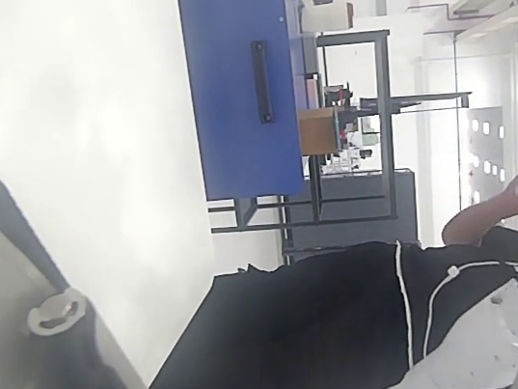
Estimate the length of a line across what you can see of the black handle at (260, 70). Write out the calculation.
True size ~ 13.9 cm
Edge pixels: (258, 39), (266, 123)
Size in pixels = sqrt((266 - 258)**2 + (123 - 39)**2) = 84 px
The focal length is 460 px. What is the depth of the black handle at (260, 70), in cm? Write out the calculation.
Distance from the camera = focal length * true size / size in pixels = 460 * 13.9 / 84 = 76.1 cm
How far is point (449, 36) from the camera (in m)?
7.148
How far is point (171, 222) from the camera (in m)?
0.592
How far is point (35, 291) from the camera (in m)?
0.080
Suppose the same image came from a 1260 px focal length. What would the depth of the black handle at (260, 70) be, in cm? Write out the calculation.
Distance from the camera = focal length * true size / size in pixels = 1260 * 13.9 / 84 = 208.5 cm
